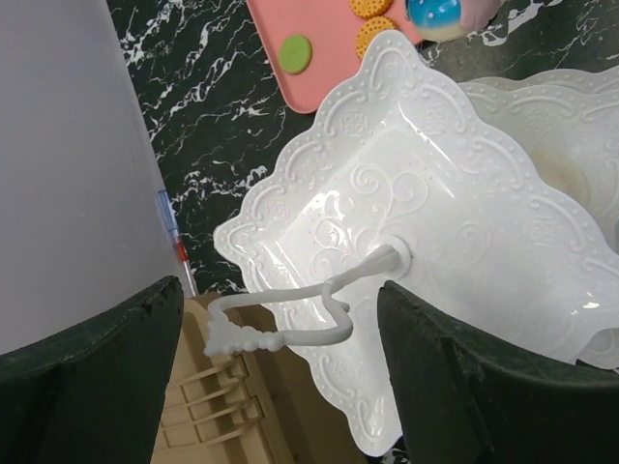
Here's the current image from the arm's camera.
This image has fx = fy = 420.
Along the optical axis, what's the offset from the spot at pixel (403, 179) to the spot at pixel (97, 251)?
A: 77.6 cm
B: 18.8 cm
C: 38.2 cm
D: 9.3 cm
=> C
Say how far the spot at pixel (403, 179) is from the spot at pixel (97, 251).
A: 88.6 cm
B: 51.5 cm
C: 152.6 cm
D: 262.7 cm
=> B
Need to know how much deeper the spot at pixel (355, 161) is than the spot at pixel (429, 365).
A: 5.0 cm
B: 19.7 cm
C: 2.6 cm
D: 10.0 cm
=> D
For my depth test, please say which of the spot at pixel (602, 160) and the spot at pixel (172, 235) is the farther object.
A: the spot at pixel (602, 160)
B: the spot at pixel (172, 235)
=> B
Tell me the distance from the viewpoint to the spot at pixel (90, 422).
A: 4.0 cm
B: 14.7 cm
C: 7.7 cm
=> C
